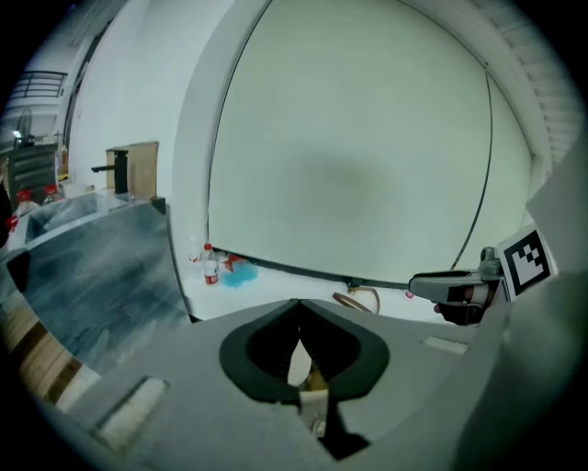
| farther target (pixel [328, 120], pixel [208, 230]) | pixel [208, 230] |
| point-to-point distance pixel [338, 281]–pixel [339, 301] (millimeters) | 187 |
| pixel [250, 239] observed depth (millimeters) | 691 |
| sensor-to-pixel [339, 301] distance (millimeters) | 684 |
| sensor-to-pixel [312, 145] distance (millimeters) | 511 |
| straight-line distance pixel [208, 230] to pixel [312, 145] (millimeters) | 667 |
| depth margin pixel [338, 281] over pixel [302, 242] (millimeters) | 174 |
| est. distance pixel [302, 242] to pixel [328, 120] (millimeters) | 561 |
